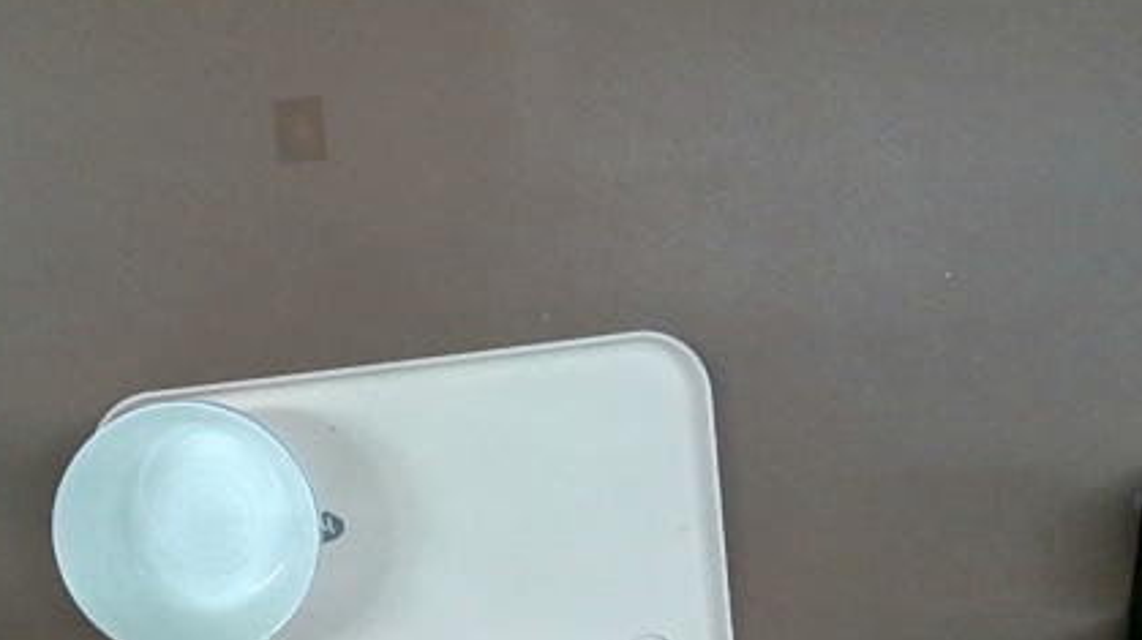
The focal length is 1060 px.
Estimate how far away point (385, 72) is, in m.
0.500
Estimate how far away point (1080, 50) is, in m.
0.506
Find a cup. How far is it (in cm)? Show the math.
Location: (186, 524)
Edges: (91, 436), (280, 625)
Apparent size = √((280 - 91)² + (625 - 436)²) = 267 px
Real size ≈ 11.9 cm
Depth = focal length · real size / apparent size = 1060 · 11.9 / 267 = 47.2 cm
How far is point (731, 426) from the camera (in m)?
0.528
